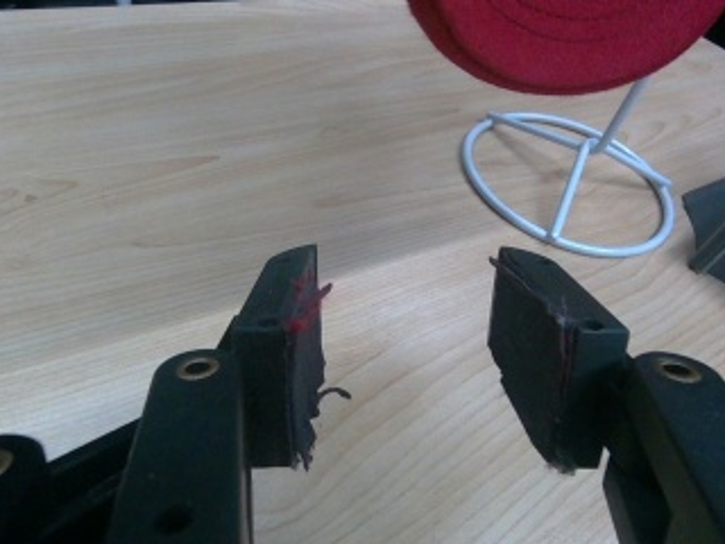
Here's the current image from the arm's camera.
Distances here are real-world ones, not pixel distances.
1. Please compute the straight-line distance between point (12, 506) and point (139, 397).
Going straight from point (12, 506) to point (139, 397) covers 139 millimeters.
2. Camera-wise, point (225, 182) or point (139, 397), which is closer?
Measured from the camera, the closer of point (225, 182) and point (139, 397) is point (139, 397).
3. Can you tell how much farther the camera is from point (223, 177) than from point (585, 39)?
Taking point (585, 39) as the reference, point (223, 177) is farther away by 141 millimeters.
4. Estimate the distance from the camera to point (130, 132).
Point (130, 132) appears at a camera distance of 275 millimeters.
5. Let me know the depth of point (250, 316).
From the lens, point (250, 316) is about 79 millimeters away.
